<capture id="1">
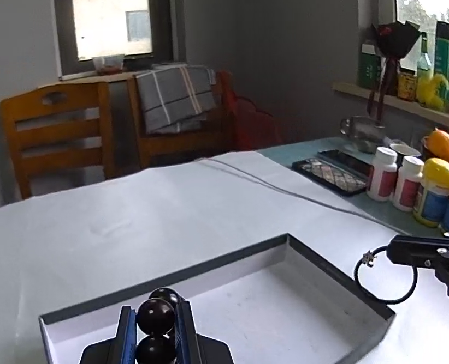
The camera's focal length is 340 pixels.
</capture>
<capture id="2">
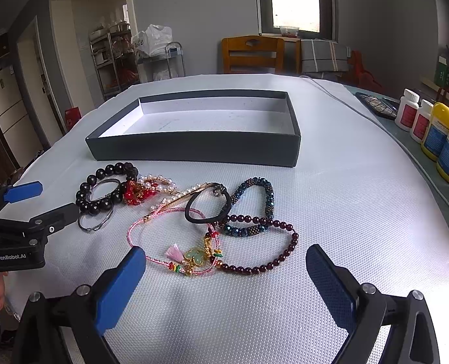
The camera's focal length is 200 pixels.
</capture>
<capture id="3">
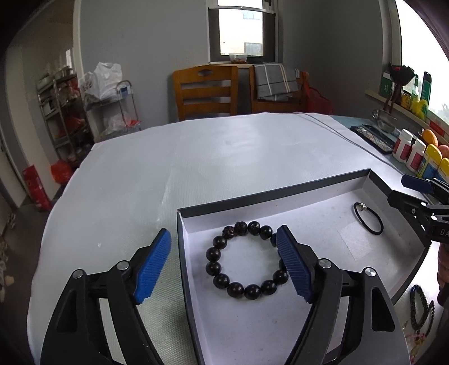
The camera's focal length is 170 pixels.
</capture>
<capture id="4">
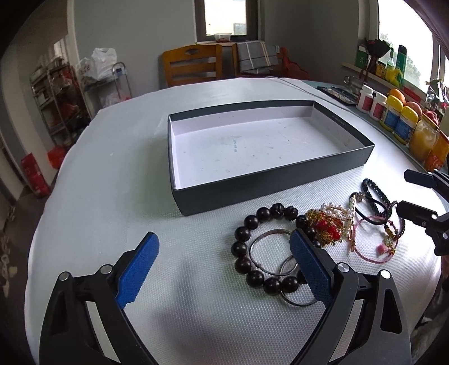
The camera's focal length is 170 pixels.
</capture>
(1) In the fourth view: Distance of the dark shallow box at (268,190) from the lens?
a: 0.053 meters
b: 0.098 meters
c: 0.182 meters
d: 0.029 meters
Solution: c
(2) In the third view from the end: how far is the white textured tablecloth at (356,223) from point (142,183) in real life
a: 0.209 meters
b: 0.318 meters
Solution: a
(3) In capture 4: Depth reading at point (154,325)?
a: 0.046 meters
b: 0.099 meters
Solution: b
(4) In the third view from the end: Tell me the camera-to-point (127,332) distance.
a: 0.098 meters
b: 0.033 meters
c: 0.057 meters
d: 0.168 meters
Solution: a
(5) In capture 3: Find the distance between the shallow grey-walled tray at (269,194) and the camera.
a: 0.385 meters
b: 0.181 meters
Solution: b
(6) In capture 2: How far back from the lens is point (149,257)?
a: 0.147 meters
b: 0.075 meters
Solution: a
